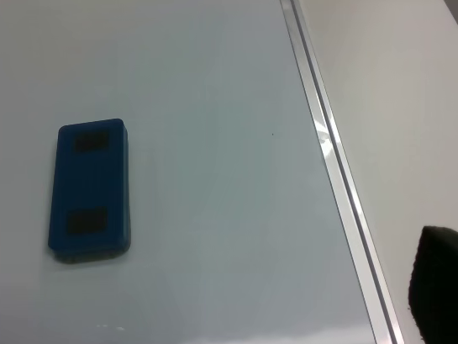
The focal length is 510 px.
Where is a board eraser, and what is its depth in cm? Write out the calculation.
Position in the image: (89, 224)
Endpoints: (53, 189), (127, 188)
Size in pixels = √((127 − 53)² + (189 − 188)²) = 74 px
Physical size ≈ 5.6 cm
Depth = focal length × physical size ÷ size in pixels = 510 × 5.6 ÷ 74 = 38.6 cm
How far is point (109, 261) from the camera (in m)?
0.374
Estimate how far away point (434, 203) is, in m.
0.382
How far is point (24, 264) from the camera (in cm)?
37.9
